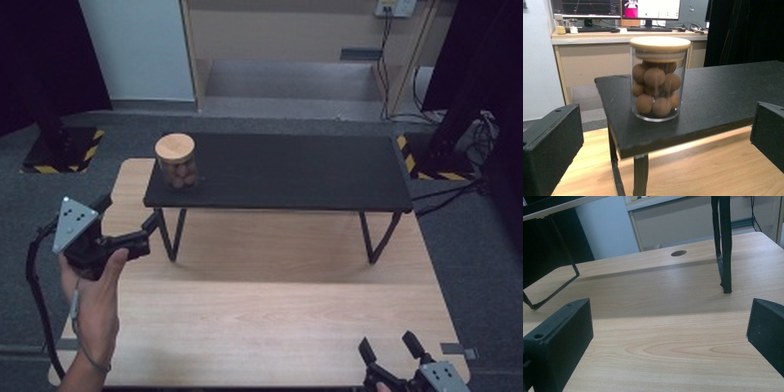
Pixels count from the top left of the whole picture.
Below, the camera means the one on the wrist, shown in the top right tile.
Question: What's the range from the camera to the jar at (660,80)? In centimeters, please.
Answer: 19.6 cm.

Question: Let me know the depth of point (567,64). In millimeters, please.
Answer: The camera is 1385 mm from point (567,64).

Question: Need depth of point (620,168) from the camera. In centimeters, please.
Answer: About 39.4 cm from the camera.

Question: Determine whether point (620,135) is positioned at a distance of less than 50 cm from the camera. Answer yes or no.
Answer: Yes

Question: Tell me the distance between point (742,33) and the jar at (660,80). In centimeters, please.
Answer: That's roughly 156.1 cm.

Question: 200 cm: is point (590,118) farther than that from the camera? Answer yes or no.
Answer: No

